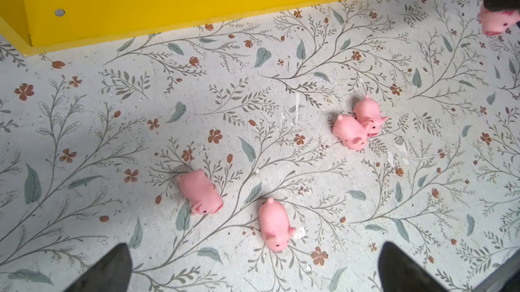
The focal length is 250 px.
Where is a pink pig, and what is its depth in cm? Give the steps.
Location: (198, 189)
Edges: (187, 198), (215, 185)
Span in the image = sqrt((215 - 187)**2 + (198 - 185)**2) = 31 px
Actual span ~ 2.8 cm
Distance = focal length * actual span / span in the image = 250 * 2.8 / 31 = 22.6 cm
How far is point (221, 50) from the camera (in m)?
0.325
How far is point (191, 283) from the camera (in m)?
0.238
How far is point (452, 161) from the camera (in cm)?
35.7
